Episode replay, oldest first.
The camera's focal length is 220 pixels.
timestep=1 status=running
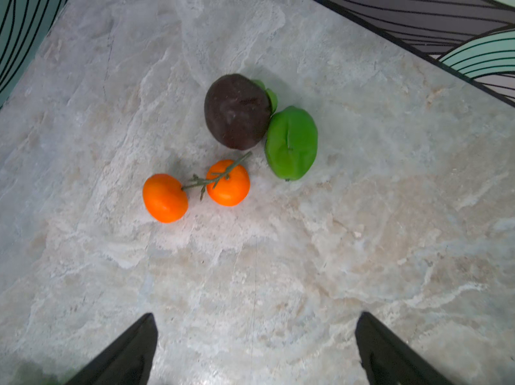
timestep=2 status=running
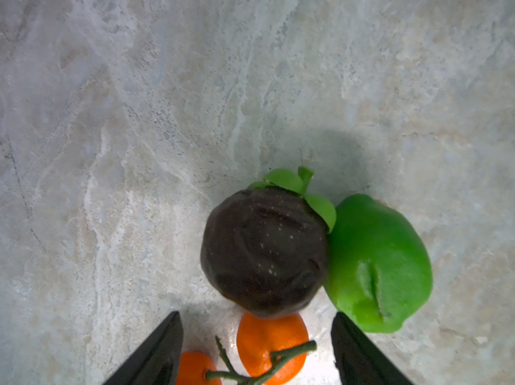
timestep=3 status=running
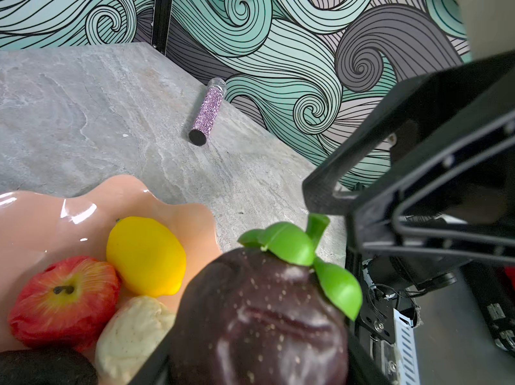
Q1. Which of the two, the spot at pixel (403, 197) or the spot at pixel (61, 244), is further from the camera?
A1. the spot at pixel (61, 244)

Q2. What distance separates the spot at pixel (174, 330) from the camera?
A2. 6.3 centimetres

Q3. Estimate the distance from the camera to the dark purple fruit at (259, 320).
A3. 5.8 centimetres

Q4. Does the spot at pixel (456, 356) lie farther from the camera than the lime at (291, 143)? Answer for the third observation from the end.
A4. yes

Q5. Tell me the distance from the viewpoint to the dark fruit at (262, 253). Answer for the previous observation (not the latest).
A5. 8.3 centimetres

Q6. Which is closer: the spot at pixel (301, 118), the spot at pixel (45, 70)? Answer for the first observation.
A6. the spot at pixel (301, 118)

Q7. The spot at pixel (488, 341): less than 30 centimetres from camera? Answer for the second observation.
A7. yes

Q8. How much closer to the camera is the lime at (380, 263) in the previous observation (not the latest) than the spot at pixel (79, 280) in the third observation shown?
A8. 7.2 centimetres

